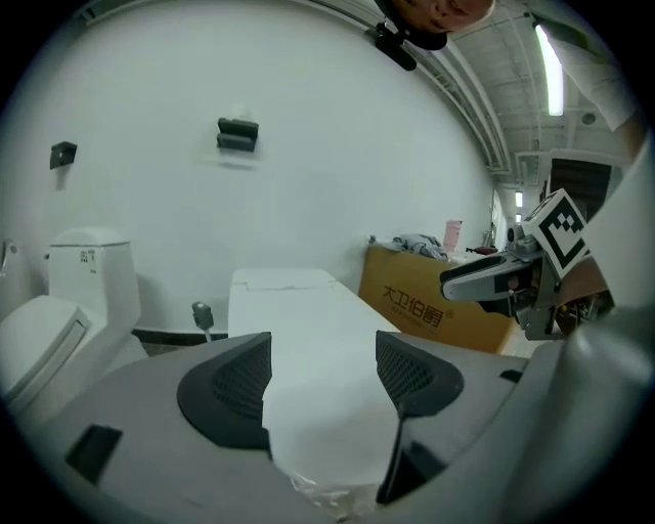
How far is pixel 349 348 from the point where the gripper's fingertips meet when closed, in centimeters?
21.8

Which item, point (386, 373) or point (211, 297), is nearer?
point (386, 373)

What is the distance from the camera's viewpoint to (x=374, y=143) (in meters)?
0.82

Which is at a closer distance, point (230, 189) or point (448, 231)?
point (230, 189)

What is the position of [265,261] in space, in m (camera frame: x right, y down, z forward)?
(-0.296, 0.009, 0.730)

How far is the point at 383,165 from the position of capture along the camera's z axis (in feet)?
2.92

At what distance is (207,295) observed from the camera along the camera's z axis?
0.64m

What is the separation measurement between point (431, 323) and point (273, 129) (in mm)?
1146

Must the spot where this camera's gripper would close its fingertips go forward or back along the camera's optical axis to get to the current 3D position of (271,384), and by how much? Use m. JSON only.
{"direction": "forward", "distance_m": 0.072}

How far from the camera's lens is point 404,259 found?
71.2 centimetres

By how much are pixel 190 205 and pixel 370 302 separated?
1078 mm

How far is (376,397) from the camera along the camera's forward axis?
18.3cm

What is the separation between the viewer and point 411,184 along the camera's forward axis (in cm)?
103.8

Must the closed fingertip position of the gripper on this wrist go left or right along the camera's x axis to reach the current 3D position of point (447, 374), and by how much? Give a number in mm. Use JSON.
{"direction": "right", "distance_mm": 34}

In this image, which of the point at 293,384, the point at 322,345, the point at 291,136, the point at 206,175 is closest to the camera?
the point at 293,384

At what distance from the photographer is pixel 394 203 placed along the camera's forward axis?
0.99 m

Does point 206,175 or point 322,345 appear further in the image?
point 206,175

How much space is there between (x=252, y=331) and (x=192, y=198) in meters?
0.65

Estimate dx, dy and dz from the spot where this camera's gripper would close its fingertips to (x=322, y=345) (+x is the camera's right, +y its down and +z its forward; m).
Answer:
(-0.014, 0.117, 0.172)

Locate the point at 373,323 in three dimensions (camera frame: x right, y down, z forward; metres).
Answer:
(0.123, 0.168, 0.375)

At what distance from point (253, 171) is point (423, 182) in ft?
4.18

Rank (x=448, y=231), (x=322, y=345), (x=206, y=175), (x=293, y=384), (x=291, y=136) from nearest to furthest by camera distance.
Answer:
(x=293, y=384)
(x=322, y=345)
(x=206, y=175)
(x=291, y=136)
(x=448, y=231)

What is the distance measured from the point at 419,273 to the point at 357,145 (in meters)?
0.79

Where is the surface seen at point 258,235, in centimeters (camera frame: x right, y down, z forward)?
(-31.7, -11.3, 68.8)

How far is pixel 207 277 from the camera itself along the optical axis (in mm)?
625

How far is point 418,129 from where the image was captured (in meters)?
0.96

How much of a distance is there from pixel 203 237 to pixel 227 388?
29.70 inches
